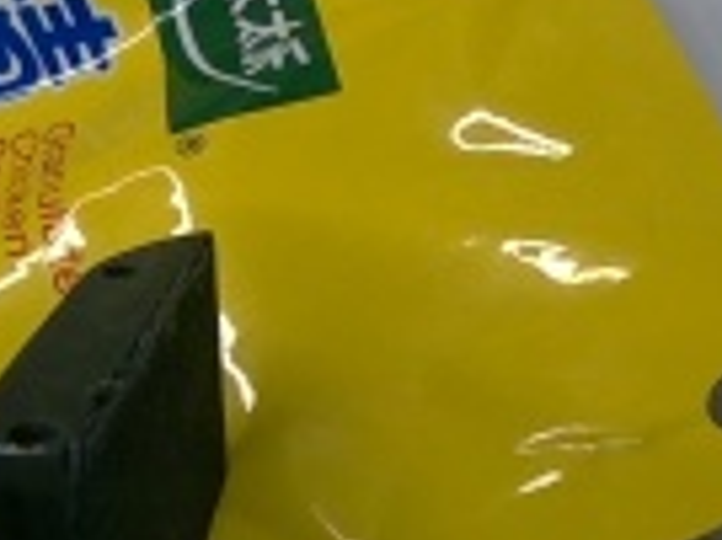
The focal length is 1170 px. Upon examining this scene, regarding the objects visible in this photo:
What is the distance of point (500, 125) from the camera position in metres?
0.119

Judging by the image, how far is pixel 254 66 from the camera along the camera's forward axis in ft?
0.425

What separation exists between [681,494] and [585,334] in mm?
17

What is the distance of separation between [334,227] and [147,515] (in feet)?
0.152

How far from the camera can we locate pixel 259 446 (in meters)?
0.110

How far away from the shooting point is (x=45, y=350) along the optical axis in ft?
0.257

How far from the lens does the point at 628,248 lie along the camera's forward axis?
0.110m

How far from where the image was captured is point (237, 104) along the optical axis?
127 mm

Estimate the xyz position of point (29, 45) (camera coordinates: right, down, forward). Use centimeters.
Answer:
(-3.8, -2.6, 13.8)

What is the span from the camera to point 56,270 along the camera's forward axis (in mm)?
122

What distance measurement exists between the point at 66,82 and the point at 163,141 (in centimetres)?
1.7

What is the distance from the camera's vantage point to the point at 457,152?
11.9 cm

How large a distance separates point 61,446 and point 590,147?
67 millimetres

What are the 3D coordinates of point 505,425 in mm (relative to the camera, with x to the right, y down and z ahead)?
(13, 14, 105)
